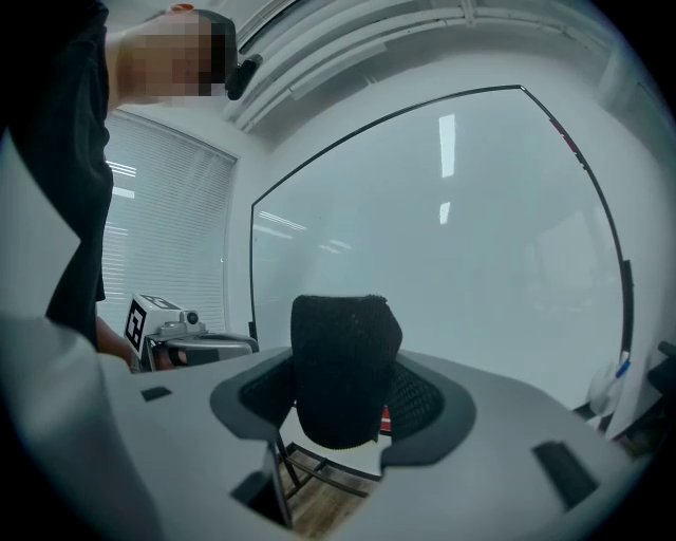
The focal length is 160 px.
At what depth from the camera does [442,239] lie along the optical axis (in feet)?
0.991

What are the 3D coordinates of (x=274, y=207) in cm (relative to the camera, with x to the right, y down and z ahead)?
(-28.1, -26.7, 62.5)

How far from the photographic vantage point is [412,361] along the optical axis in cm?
6.8

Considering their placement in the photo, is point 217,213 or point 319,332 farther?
point 217,213

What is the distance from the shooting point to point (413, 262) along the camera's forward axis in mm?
330

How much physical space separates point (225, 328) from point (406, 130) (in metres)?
1.250

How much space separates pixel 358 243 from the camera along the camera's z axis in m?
0.405

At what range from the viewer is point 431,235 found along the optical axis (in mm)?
314

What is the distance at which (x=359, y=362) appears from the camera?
0.232 feet

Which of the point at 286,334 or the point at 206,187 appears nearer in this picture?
the point at 286,334

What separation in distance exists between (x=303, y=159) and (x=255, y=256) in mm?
831

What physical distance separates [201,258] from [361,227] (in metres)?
0.951

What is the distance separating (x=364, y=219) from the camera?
0.401 meters

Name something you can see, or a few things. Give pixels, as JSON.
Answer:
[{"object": "eraser", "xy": [340, 365]}]

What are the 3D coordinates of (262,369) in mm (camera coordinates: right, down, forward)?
(-37, 47, 64)

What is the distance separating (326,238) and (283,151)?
1289 millimetres

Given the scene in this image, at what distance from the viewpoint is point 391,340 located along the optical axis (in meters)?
0.072

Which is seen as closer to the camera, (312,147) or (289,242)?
(289,242)
